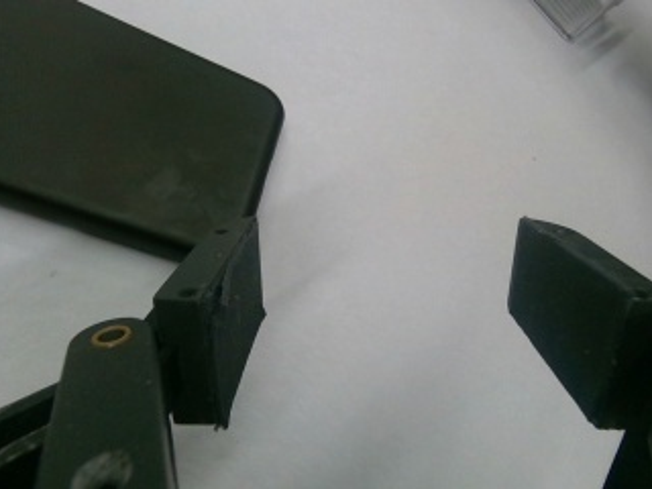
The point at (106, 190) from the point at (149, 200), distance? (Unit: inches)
Around 0.5 in.

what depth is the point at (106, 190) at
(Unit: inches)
Around 5.2 in.

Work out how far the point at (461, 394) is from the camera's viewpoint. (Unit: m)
Around 0.165 m.

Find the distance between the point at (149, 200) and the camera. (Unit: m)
Around 0.136 m.

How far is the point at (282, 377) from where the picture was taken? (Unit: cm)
Around 14.2 cm.

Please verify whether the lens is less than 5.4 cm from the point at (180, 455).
No.

